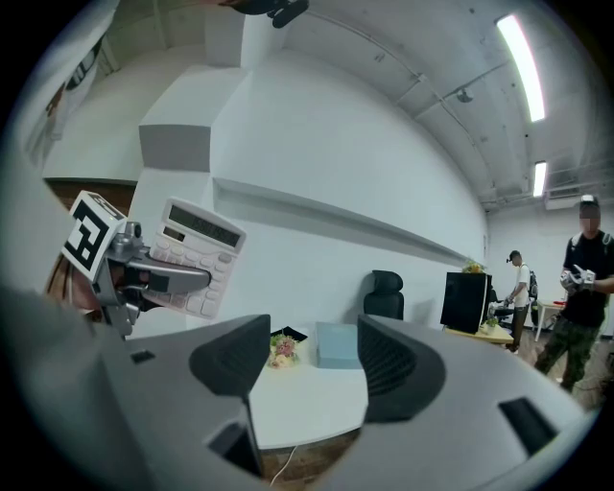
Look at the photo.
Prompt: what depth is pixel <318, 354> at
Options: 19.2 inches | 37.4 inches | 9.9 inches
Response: 19.2 inches

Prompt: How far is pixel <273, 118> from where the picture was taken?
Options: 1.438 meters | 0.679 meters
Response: 0.679 meters

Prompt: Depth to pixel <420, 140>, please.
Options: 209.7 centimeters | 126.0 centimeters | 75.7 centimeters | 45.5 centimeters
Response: 126.0 centimeters

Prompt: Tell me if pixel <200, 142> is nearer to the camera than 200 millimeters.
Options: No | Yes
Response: No

